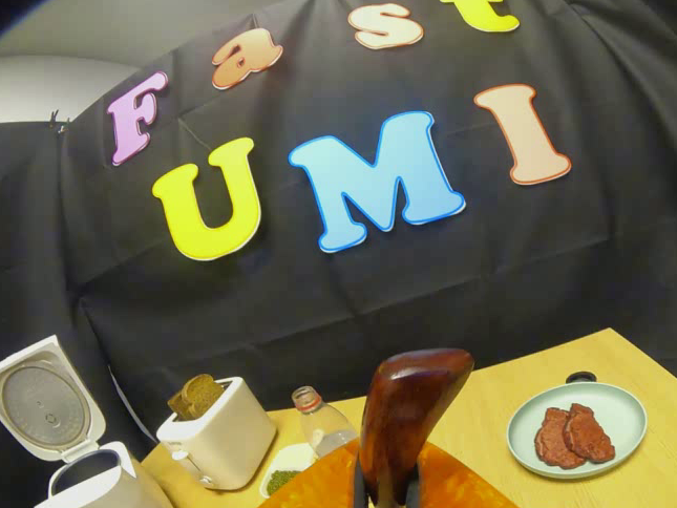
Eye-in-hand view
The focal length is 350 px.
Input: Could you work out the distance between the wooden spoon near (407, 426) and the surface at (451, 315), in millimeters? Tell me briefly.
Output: Going straight from the wooden spoon near (407, 426) to the surface at (451, 315) covers 694 mm.
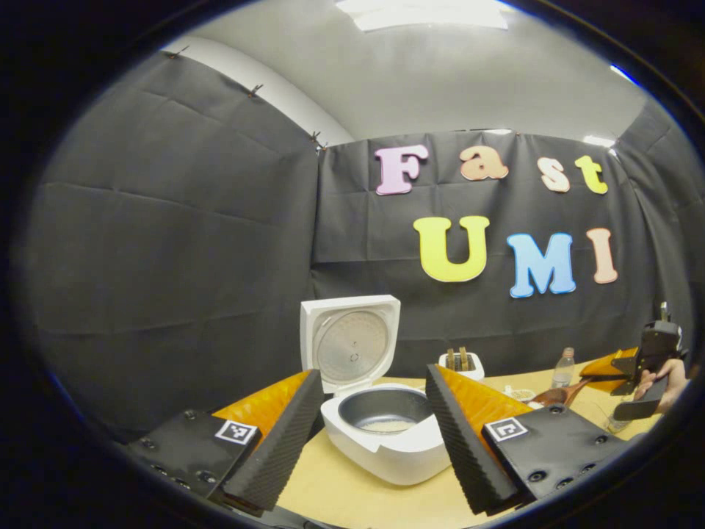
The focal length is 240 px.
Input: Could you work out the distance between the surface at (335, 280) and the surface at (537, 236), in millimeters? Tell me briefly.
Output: Going straight from the surface at (335, 280) to the surface at (537, 236) covers 975 mm.
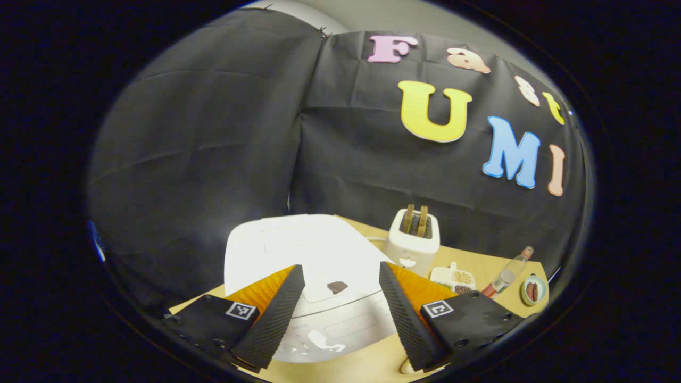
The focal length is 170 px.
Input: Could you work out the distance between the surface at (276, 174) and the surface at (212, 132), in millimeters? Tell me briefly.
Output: Going straight from the surface at (276, 174) to the surface at (212, 132) covers 344 mm.
